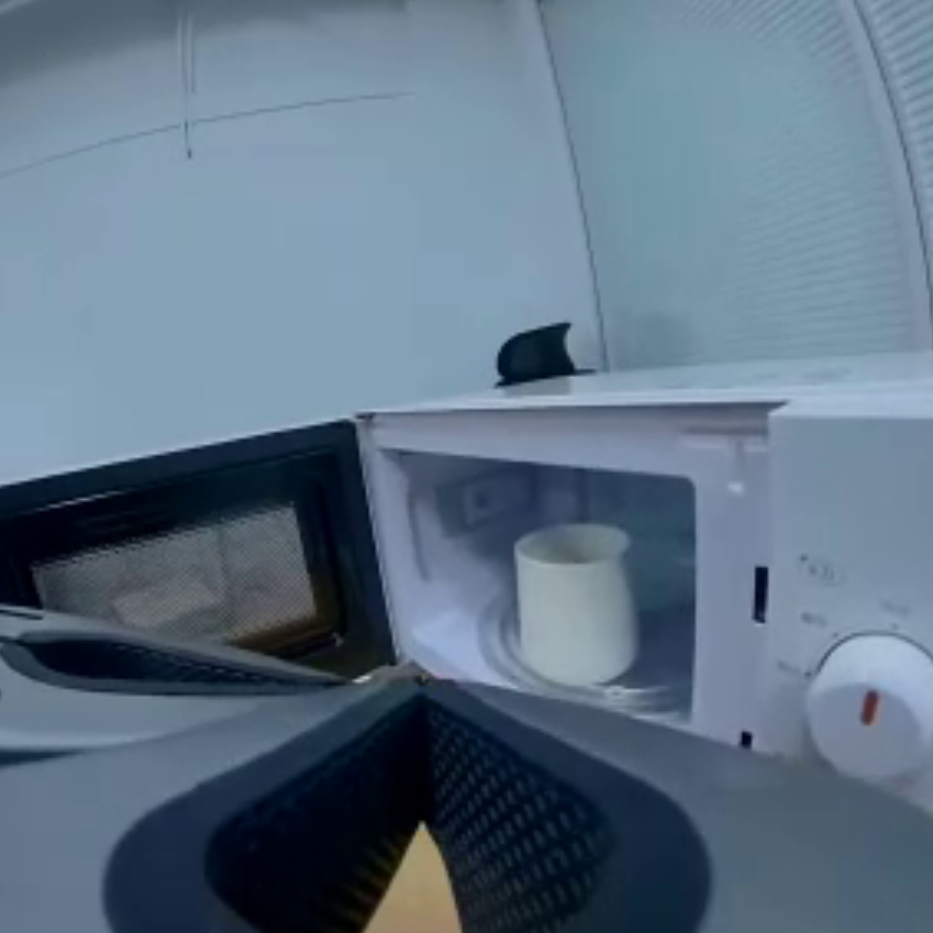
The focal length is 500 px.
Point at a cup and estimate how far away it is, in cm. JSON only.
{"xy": [571, 595], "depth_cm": 31.2}
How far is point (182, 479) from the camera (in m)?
0.367
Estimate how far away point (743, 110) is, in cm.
83.1
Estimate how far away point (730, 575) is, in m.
0.183
